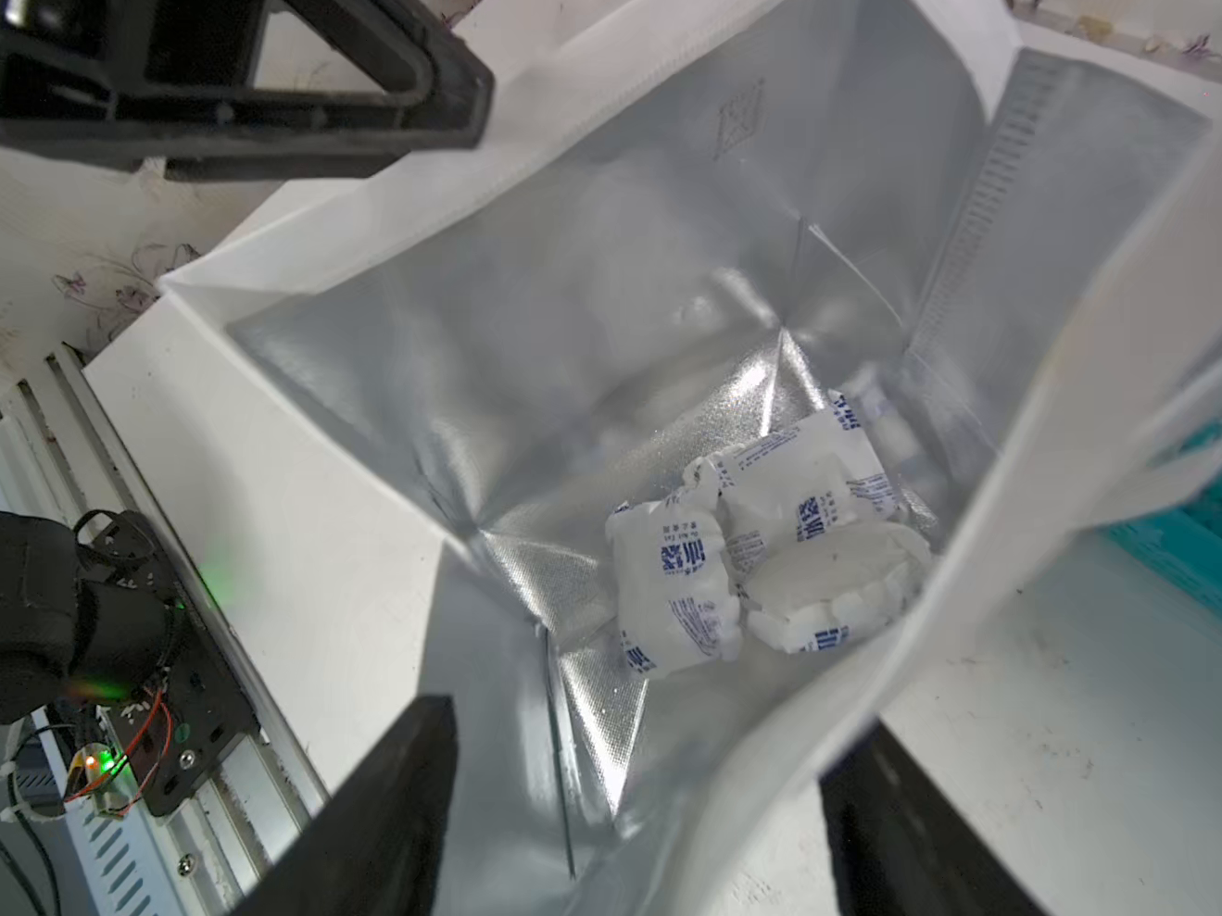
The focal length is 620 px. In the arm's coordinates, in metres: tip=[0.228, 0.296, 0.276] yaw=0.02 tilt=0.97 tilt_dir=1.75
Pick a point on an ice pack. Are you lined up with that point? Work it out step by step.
Ice pack: pixel (749, 552)
Spot straight below the gripper: (739, 729)
Gap right in the image ≈ 0.013 m
Gap up in the image ≈ 0.081 m
Image right, in the arm's axes = (cos(yaw), sin(yaw)) = (cos(0.02), sin(0.02)) = (1.000, 0.020)
Image up, in the arm's axes = (-sin(yaw), cos(yaw)) = (-0.020, 1.000)
Move = gap right × image right + gap up × image up = 0.013 × (1.000, 0.020) + 0.081 × (-0.020, 1.000) = (0.011, 0.081) m
Goal = tip + move = (0.228, 0.296) + (0.011, 0.081) = (0.239, 0.377) m
Distance to move = √(0.011² + 0.081²) = 0.082 m
Lined up (within 0.02 m)? 0.082 ≥ 0.02, so no
